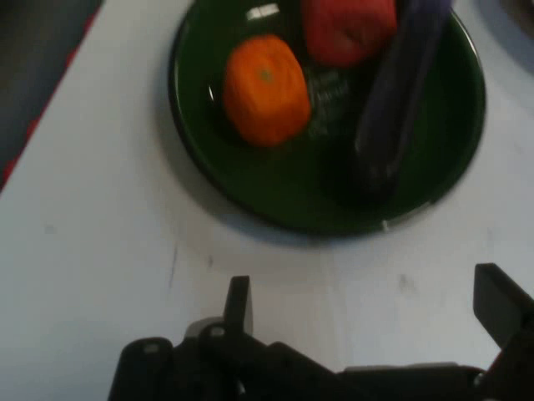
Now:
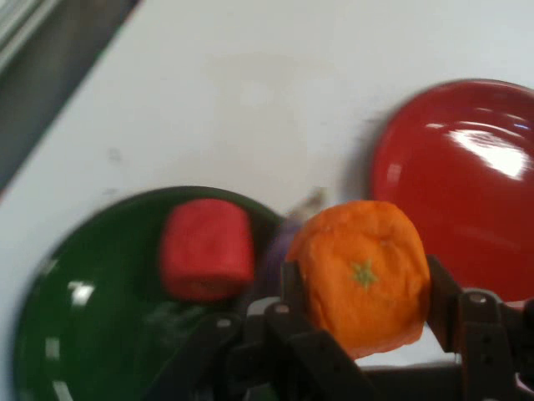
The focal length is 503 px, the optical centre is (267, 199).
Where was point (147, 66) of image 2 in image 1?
out of view
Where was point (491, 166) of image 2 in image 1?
out of view
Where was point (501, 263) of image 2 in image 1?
out of view
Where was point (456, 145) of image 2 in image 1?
out of view
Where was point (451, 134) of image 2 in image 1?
out of view
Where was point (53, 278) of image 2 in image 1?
[191, 35]
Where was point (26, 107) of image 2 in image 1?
out of view
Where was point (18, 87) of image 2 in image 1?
out of view
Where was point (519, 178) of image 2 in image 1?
out of view
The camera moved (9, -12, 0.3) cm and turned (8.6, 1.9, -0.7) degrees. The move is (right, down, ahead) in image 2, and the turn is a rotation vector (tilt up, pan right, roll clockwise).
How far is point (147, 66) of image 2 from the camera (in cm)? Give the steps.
In image 1: out of view, so can't triangulate
Estimated depth ≈ 48.4 cm
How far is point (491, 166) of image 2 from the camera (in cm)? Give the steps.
In image 1: out of view, so can't triangulate
Estimated depth ≈ 47.9 cm
